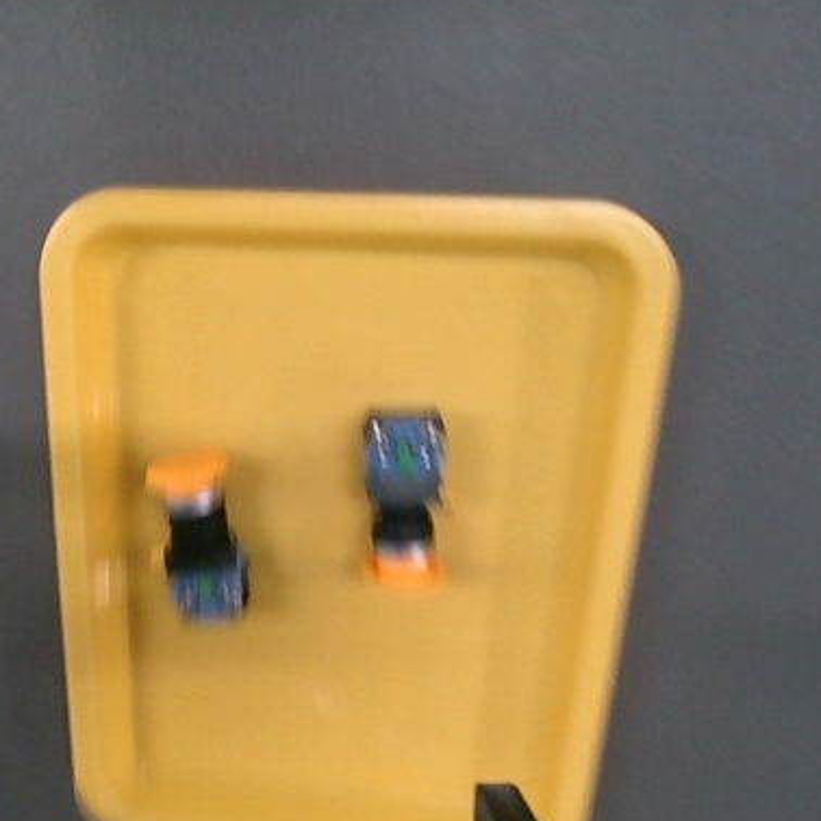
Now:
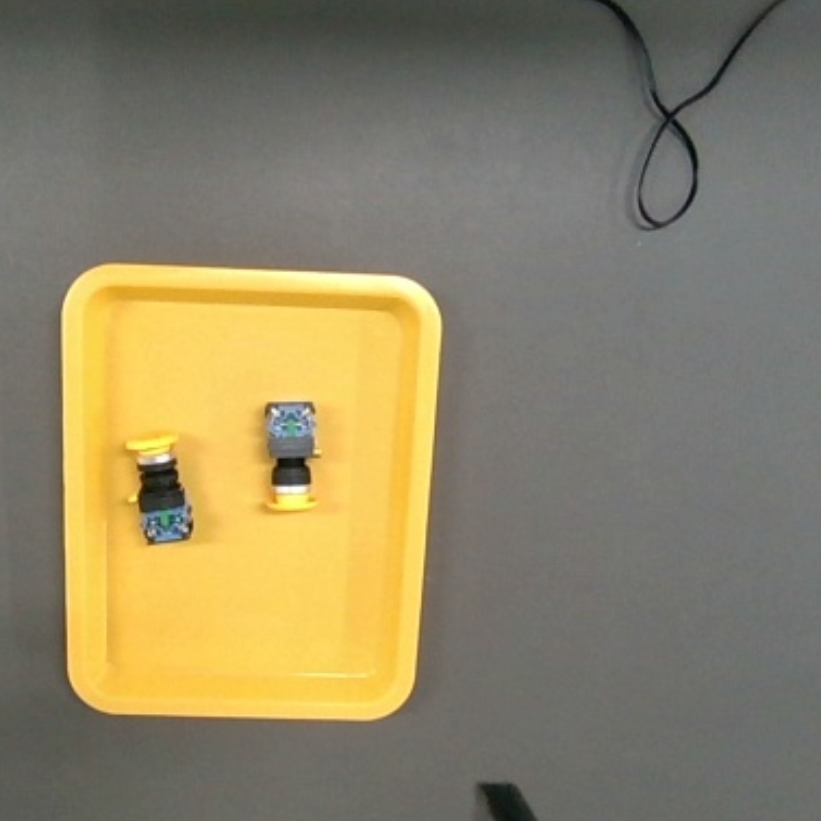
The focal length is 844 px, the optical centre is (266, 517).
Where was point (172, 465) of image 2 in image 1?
[218, 509]
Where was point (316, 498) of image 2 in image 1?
[439, 562]
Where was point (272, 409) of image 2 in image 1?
[375, 424]
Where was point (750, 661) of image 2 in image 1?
out of view
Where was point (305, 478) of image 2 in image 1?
[423, 535]
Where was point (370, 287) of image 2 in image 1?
[551, 223]
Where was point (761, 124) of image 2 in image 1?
out of view
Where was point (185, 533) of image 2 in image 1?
[237, 605]
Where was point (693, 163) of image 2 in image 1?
out of view
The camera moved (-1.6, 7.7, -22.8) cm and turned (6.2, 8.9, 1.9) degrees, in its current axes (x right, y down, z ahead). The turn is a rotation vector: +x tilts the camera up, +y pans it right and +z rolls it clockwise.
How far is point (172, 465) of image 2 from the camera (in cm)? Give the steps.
Match in image 1: (218, 509)
Lens distortion: small
With the camera's turn undone = (218, 509) rotated by (-6.2, -8.9, -1.9) degrees = (85, 605)
Shift in y = 605 − 465 = 140 px
Pixels from centre = 605 − 517 = 88 px
Depth = (focal length × move down − pixels from centre × move ahead) / shift = (844 × 7.7 − 88 × (-22.8)) / 140 = (6498.8 − (-2006.4)) / 140 = 8505.2 / 140 = 60.8 cm
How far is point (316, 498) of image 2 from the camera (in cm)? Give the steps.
Match in image 1: (439, 562)
Lens distortion: small
With the camera's turn undone = (439, 562) rotated by (-6.2, -8.9, -1.9) degrees = (310, 649)
Shift in y = 649 − 498 = 151 px
Pixels from centre = 649 − 517 = 132 px
Depth = (focal length × move down − pixels from centre × move ahead) / shift = (844 × 7.7 − 132 × (-22.8)) / 151 = (6498.8 − (-3009.6)) / 151 = 9508.4 / 151 = 63.0 cm
